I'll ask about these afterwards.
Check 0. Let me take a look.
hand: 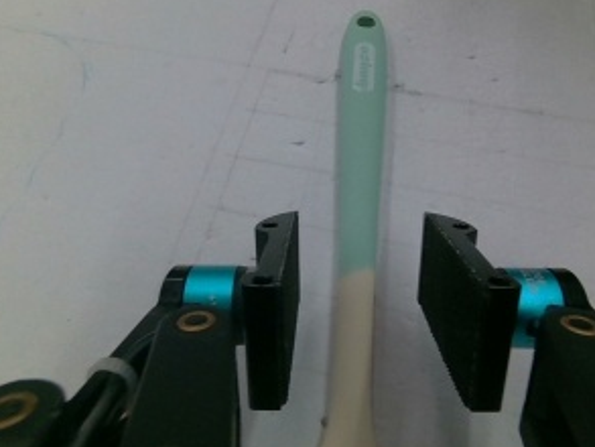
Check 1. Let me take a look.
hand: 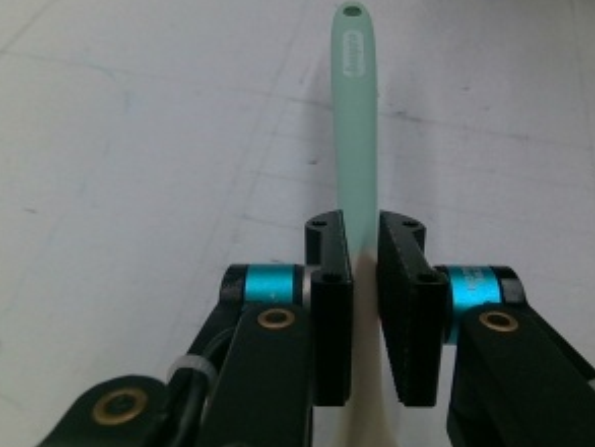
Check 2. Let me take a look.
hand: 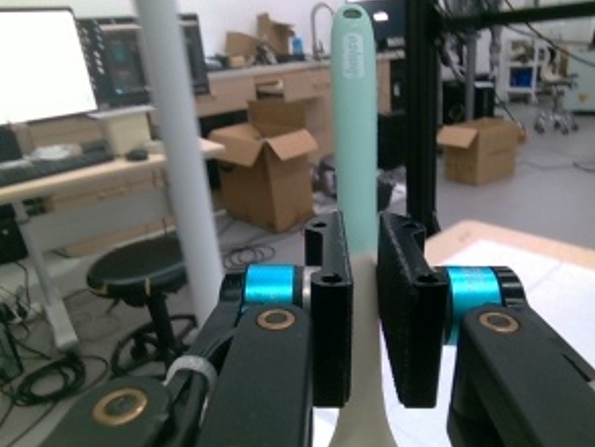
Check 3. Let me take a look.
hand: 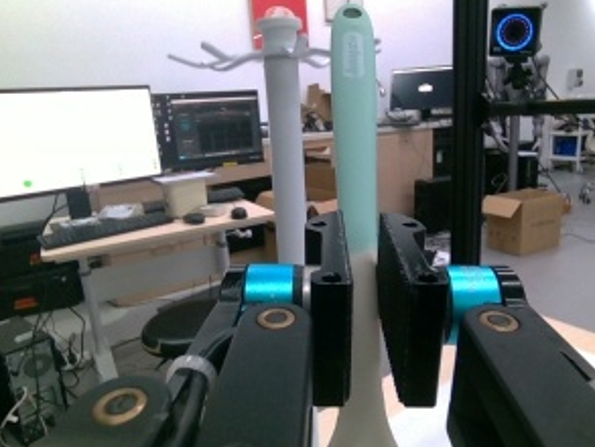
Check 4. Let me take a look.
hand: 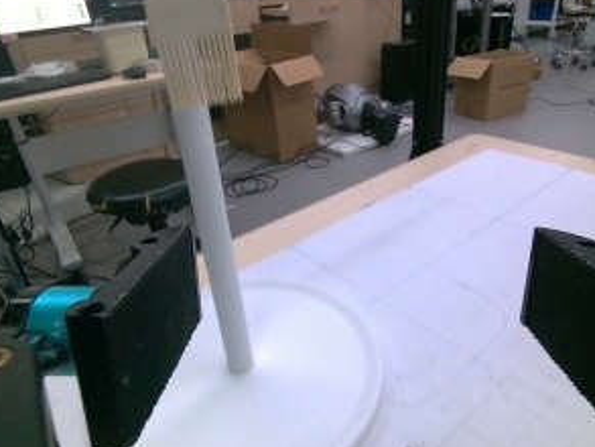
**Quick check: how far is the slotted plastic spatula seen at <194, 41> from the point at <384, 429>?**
The distance separating the slotted plastic spatula seen at <194, 41> and the point at <384, 429> is roughly 25.2 cm.

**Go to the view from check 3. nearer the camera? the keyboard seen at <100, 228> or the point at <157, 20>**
Between the keyboard seen at <100, 228> and the point at <157, 20>, the lens is nearest to the keyboard seen at <100, 228>.

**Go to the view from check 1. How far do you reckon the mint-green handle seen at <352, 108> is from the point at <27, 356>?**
Between the mint-green handle seen at <352, 108> and the point at <27, 356>, the distance is 11.8 cm.

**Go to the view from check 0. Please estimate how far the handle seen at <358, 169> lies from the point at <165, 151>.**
The direct distance between the handle seen at <358, 169> and the point at <165, 151> works out to 6.2 cm.

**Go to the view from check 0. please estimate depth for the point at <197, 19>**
The camera sees the point at <197, 19> at a depth of 17.6 cm.

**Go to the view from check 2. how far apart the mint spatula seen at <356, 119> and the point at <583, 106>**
Straight-line distance, the mint spatula seen at <356, 119> to the point at <583, 106>: 553.8 cm.

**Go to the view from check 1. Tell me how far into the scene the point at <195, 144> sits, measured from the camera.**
The z-distance from the camera to the point at <195, 144> is 17.2 cm.

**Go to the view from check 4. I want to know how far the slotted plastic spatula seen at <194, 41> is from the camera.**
Relative to the camera, the slotted plastic spatula seen at <194, 41> sits at a depth of 20.7 cm.

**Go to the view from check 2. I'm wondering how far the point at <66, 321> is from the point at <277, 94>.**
The straight-line distance between the point at <277, 94> and the point at <66, 321> is 175.7 cm.

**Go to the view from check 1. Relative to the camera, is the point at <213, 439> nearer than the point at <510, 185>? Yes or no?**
yes

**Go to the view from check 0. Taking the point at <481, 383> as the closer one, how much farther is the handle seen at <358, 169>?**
With the point at <481, 383> set to zero depth, the handle seen at <358, 169> sits at 6.2 cm.

